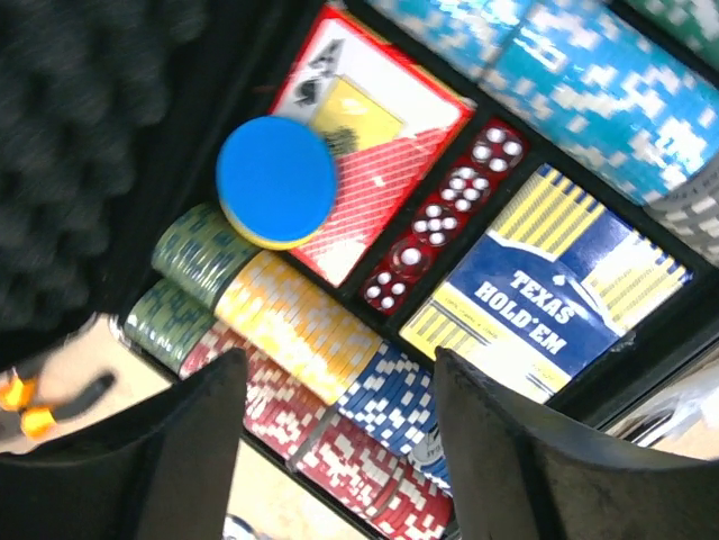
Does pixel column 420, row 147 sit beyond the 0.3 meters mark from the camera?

no

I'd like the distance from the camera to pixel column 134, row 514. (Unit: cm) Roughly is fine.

7 centimeters

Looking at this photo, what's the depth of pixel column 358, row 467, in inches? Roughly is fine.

9 inches

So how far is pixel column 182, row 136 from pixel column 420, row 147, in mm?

94 millimeters

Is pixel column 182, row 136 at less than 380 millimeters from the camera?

yes

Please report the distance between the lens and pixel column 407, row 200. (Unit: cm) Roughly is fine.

20 centimeters

